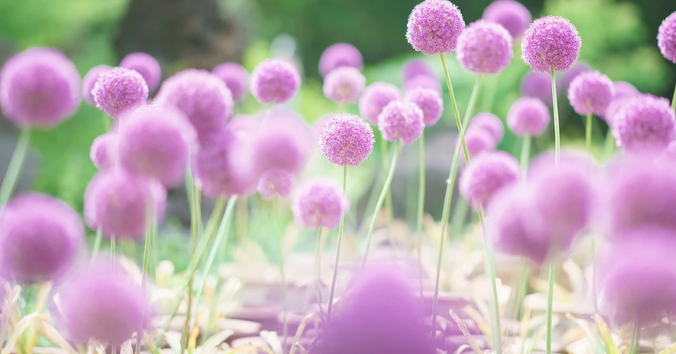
Question: If I drew a straight line from the purple flower @ 319,204 to the spherical bloom @ 102,304, how long would it be? Report lengths in mm. Tell me briefly.
Answer: ~562 millimetres

Question: If I drew a straight line from the pink flower ball @ 484,47 to the spot at 622,196, how long would it be? Report lengths in mm. Tell me briefly.
Answer: ~417 millimetres

Question: If I drew a straight line from the spot at 660,301 to the spot at 384,296, how long would it be? Report lengths in mm. Tell me briefly.
Answer: ~328 millimetres

Question: Work out how far the spherical bloom @ 102,304 is from the camera's viewpoint. Report lengths in mm. Tell me briefly.
Answer: The spherical bloom @ 102,304 sits about 1134 millimetres away.

Question: what is distance of the pink flower ball @ 484,47 to the camera
Report lengths in mm. Tell me briefly.
Answer: It's roughly 1433 millimetres from the lens.

